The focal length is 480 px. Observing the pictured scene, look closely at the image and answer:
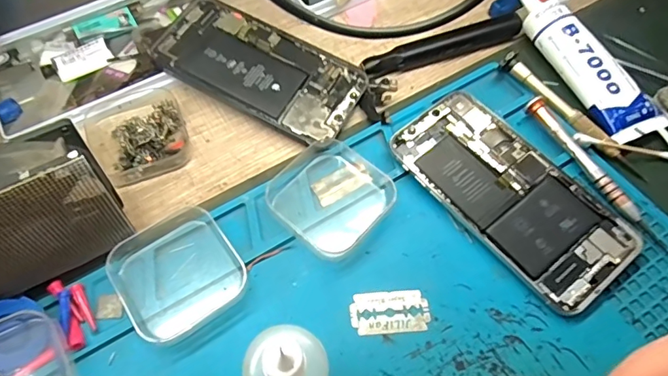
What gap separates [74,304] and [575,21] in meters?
0.368

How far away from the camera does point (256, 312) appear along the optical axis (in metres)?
0.257

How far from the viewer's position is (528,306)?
267mm

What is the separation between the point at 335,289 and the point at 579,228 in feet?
0.471

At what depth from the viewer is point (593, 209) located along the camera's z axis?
289 millimetres

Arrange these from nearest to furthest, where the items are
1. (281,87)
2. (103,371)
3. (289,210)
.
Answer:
(103,371) → (289,210) → (281,87)

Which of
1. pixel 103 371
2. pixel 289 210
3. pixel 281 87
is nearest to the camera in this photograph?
pixel 103 371

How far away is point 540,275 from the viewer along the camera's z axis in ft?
0.882

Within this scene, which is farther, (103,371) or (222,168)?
(222,168)

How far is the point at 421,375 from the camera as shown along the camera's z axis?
0.807ft

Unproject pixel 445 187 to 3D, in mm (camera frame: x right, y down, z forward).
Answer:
(67, -1, 292)

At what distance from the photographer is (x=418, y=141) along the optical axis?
31.1 cm

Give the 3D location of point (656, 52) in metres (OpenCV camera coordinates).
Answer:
(0.237, -0.100, 0.368)

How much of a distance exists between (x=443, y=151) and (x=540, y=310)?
0.346ft

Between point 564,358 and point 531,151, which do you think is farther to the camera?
point 531,151

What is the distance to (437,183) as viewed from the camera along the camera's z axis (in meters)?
0.293

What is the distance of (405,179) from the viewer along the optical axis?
0.988ft

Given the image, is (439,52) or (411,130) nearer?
(411,130)

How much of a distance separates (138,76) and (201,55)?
0.051 m

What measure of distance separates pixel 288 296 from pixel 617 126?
23.5 centimetres

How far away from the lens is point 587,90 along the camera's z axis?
32.9cm

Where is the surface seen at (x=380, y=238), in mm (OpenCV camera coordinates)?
(27, 29, 283)

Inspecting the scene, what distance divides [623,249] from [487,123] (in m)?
0.105
